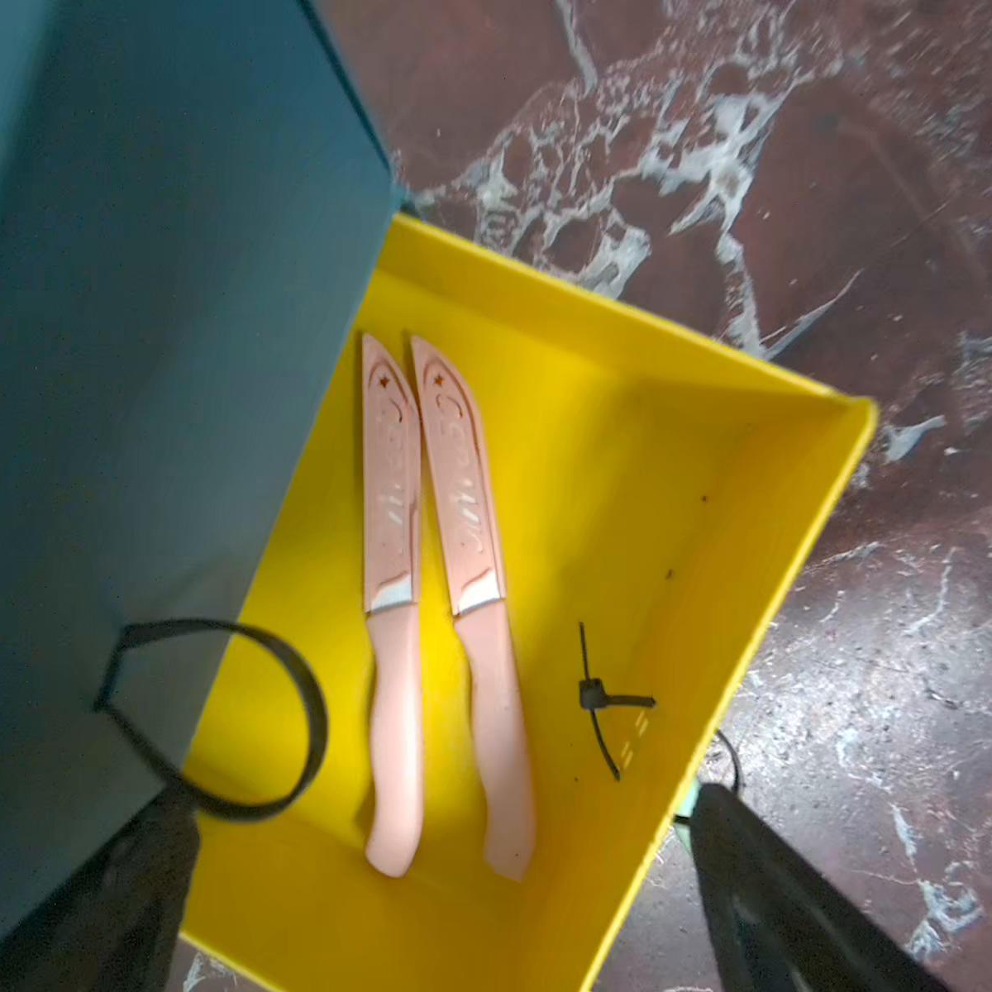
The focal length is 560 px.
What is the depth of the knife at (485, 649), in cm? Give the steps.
Physical size ≈ 16.6 cm
Edge pixels: (442, 355), (519, 879)
Size in pixels = sqrt((519 - 442)^2 + (879 - 355)^2) = 530 px
Depth = focal length * physical size / size in pixels = 560 * 16.6 / 530 = 17.5 cm
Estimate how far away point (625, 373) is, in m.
0.172
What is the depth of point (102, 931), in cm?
7.0
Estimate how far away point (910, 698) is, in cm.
23.3
